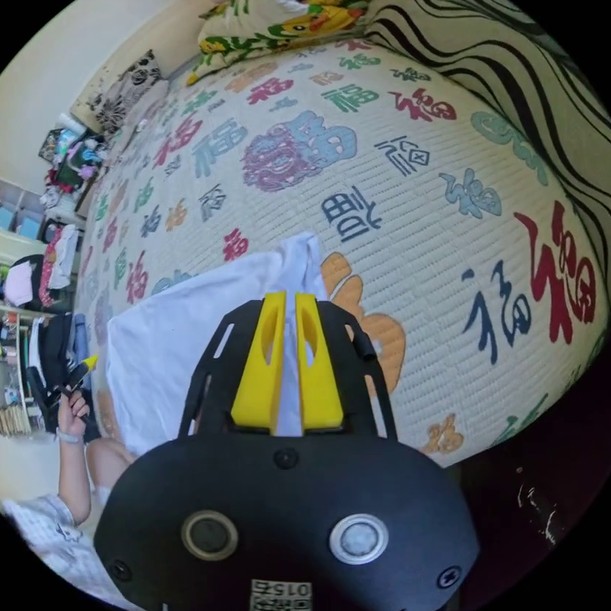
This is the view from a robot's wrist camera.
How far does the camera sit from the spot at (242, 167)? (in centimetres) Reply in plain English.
Depth: 27.0 cm.
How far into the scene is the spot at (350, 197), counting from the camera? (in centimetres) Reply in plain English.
Approximately 21.4 cm.
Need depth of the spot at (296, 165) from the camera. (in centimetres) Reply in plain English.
Close to 24.0 cm.
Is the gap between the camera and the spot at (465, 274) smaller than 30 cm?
Yes
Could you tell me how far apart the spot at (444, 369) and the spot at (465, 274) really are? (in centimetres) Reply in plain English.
9.5 cm
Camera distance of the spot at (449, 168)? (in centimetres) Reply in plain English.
Around 18.4 cm.
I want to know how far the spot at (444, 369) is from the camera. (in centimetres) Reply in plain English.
It's 16.7 cm away.
